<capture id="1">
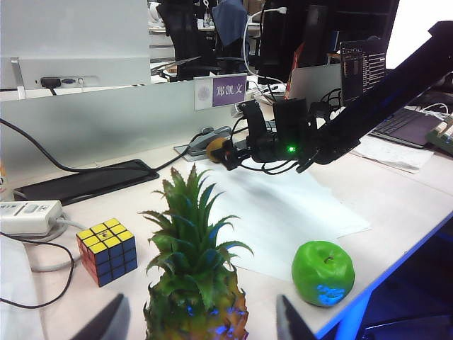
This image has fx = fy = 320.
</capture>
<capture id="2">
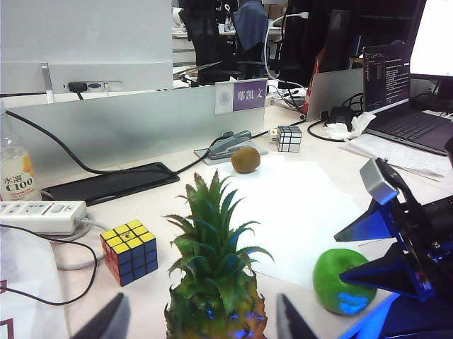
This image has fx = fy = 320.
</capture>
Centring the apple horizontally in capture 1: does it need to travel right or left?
left
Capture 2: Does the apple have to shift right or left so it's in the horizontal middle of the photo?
left
